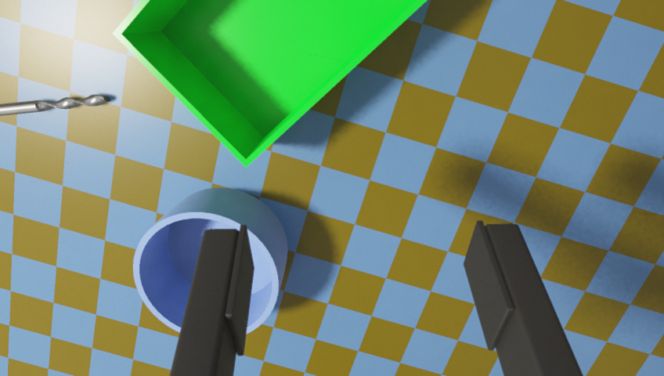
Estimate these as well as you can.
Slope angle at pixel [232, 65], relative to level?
0°
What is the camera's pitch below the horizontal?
69°
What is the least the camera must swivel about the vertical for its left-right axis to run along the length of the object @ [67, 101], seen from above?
6°
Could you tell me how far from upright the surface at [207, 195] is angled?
3°
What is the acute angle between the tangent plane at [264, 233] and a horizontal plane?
90°
